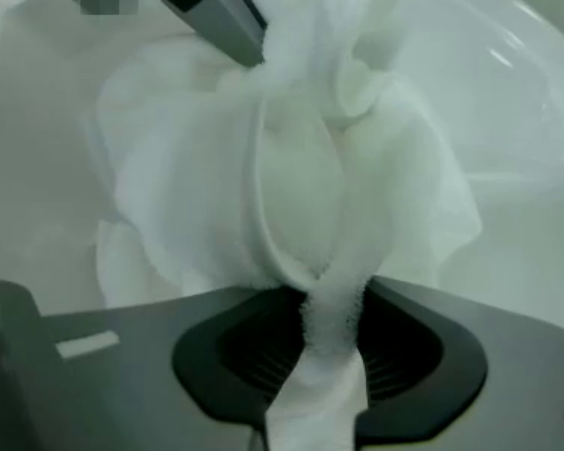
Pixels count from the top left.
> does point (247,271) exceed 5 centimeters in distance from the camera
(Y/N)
Y
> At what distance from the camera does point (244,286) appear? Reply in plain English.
10.6 centimeters, roughly.
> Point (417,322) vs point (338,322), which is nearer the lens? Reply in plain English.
Point (417,322) sits closer.
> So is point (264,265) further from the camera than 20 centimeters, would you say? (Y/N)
N
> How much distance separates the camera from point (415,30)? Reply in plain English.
Around 11.4 centimeters.
